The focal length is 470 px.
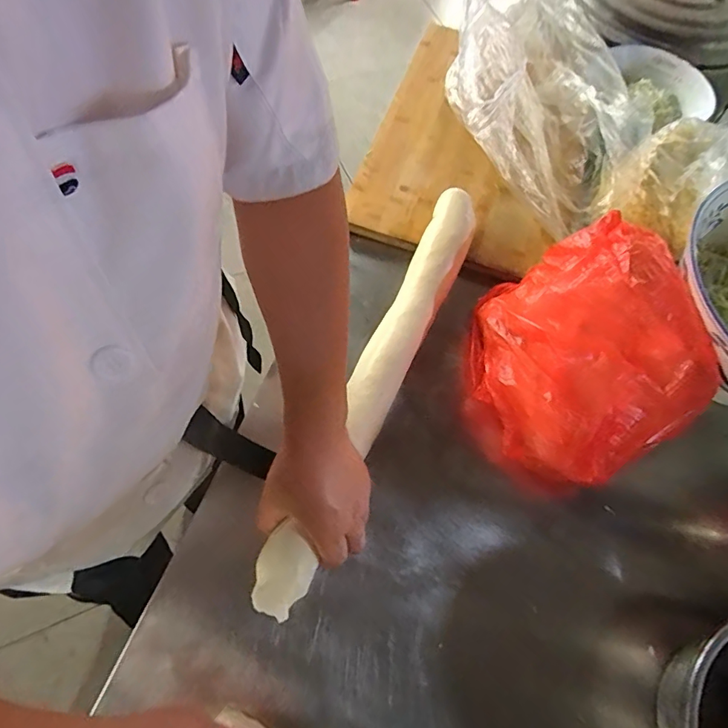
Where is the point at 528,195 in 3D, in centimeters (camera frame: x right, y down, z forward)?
(23.4, -24.0, 67.2)

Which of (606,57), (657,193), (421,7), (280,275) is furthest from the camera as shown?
(421,7)

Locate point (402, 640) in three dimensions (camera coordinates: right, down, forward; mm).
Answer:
(38, 275, 469)

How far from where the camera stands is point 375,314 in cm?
64.3

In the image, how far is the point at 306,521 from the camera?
413 mm

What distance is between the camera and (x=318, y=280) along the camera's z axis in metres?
0.37

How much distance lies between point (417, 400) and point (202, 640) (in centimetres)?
33.2

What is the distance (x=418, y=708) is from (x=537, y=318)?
40.8cm

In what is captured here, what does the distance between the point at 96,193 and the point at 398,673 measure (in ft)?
1.57

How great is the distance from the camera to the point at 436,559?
0.50m

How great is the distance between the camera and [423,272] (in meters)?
0.59

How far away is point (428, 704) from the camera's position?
1.485 feet

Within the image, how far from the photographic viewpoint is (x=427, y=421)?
1.839 feet

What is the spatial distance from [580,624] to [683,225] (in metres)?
0.51

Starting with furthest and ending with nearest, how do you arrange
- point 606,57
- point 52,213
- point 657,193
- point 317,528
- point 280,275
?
point 606,57 > point 657,193 > point 317,528 > point 280,275 > point 52,213

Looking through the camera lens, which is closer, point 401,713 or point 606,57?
point 401,713

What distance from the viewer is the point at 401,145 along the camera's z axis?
0.73 metres

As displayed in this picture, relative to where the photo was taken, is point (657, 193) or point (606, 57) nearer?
point (657, 193)

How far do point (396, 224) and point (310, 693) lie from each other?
556 millimetres

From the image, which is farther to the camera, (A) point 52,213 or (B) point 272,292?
(B) point 272,292

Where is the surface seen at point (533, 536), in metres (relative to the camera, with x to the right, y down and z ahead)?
(0.192, 0.196, 0.537)

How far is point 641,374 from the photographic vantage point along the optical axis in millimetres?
484

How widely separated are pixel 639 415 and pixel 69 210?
51.3 cm
